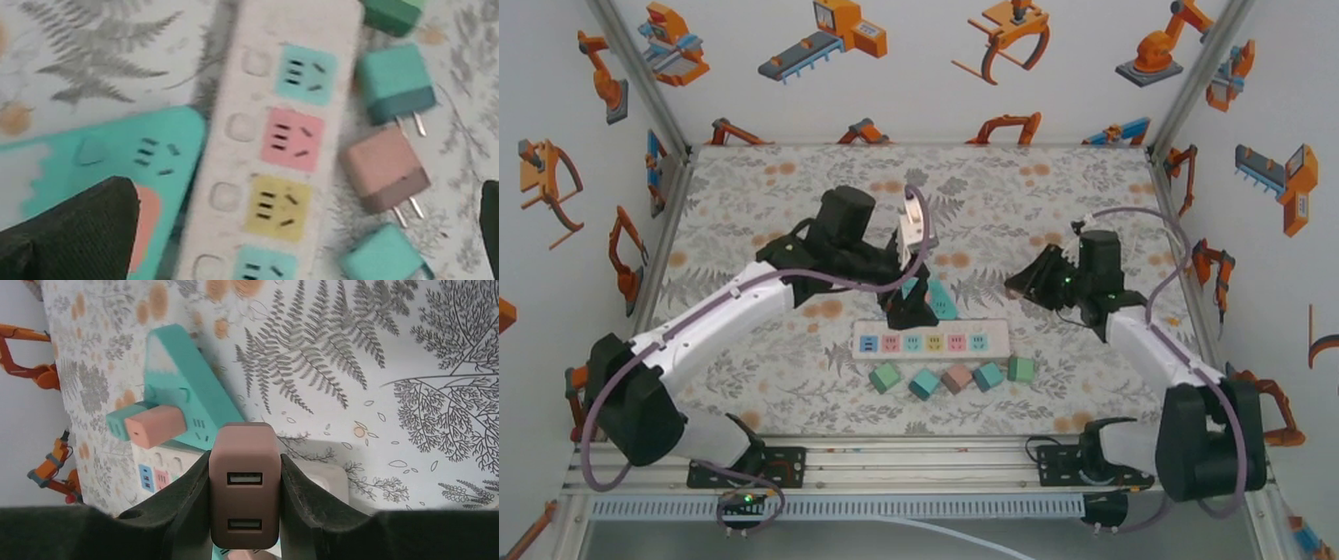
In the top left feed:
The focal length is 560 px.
[INFO] L/R of the strip near (266, 249) w.r.t. gripper: left
[INFO] the strip near (266, 249) approach depth from the gripper tips: 6.8 cm
